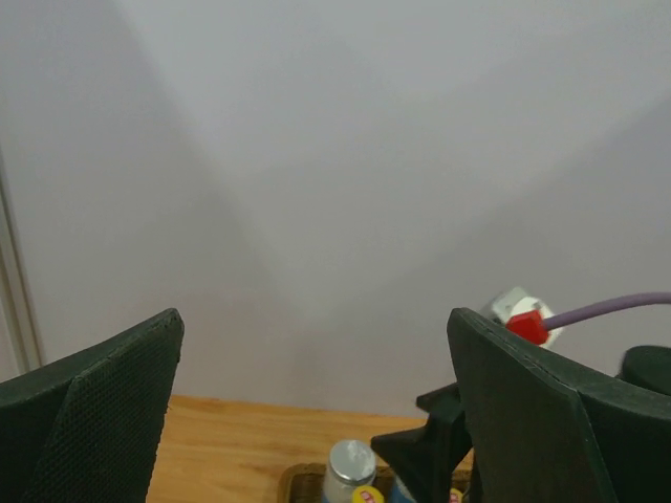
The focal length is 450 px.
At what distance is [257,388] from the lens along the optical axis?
79.1 cm

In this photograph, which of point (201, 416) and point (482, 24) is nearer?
point (482, 24)

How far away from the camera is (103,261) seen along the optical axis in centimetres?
67.6

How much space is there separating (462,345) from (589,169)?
59.0cm

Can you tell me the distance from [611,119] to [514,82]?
141 mm

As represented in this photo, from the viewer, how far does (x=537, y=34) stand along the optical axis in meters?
0.55

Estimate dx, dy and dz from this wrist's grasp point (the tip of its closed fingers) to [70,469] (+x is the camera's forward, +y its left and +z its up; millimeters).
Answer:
(-73, 41, -18)

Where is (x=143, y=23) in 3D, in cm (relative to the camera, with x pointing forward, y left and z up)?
(53.5, 23.2, 27.4)

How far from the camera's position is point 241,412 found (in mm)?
783

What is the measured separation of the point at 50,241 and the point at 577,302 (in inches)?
32.08

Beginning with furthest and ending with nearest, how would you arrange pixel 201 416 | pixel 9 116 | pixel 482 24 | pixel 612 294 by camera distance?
pixel 201 416 → pixel 612 294 → pixel 9 116 → pixel 482 24

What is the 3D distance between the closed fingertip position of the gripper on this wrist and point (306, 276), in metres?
0.55

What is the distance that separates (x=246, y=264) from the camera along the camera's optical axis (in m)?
0.68

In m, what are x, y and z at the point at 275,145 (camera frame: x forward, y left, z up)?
(0.603, 0.081, 0.142)

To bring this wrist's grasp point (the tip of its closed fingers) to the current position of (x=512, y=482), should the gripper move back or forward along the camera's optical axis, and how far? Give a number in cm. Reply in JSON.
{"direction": "back", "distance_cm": 4.6}

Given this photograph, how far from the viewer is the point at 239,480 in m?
0.67

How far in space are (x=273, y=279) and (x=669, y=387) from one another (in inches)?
20.98

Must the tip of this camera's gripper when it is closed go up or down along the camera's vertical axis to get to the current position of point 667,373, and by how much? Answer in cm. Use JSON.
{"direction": "down", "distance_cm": 4.6}

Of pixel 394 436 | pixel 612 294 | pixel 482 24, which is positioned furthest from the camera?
pixel 612 294

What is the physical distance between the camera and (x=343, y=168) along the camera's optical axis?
618mm

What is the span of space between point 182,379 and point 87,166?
0.39 meters

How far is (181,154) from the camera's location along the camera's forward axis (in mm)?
606

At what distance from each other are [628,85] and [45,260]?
0.84m

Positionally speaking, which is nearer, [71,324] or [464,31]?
[464,31]

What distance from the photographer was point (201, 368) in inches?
30.31

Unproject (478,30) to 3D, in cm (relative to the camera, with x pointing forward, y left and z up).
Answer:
(54.3, -17.0, 26.2)
